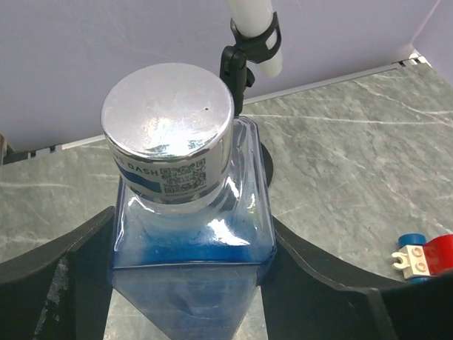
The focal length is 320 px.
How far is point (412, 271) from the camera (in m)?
0.332
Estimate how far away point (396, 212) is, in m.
0.396
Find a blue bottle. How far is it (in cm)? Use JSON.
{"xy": [193, 244], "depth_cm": 9.6}
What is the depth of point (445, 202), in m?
0.401
